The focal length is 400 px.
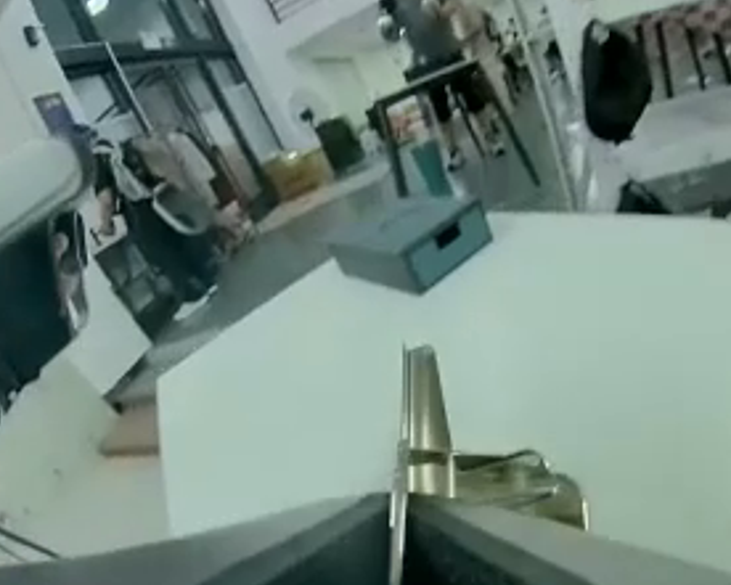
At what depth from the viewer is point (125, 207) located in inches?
103.55

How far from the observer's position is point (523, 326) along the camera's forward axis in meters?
0.367

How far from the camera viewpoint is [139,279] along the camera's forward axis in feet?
9.726

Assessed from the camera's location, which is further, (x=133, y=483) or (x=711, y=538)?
(x=133, y=483)

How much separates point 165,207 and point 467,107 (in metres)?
2.447

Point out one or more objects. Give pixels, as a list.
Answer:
- blade [417, 419]

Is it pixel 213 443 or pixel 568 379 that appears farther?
pixel 213 443

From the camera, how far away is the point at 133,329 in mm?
2679

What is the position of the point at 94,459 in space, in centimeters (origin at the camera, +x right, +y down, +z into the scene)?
(-163.3, 99.1, 206.4)

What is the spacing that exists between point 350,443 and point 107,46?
17.080 ft

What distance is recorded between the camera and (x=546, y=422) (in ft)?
0.870

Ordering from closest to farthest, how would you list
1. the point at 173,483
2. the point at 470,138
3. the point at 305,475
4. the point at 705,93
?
the point at 305,475, the point at 173,483, the point at 705,93, the point at 470,138

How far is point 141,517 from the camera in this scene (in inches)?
59.38

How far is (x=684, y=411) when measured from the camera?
0.693ft

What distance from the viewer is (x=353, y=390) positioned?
1.354ft

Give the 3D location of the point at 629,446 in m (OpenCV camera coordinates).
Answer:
(0.167, 0.099, 0.216)

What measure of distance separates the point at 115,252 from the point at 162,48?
3230 millimetres

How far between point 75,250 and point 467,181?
9.617ft
